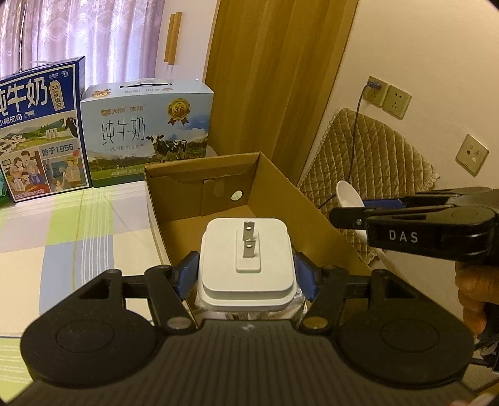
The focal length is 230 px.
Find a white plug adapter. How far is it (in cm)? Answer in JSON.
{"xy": [246, 264], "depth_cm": 12.9}
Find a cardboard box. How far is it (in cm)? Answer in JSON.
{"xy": [142, 121], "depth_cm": 41.0}
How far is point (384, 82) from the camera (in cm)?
59.5
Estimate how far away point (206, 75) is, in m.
0.54
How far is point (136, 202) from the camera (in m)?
0.44
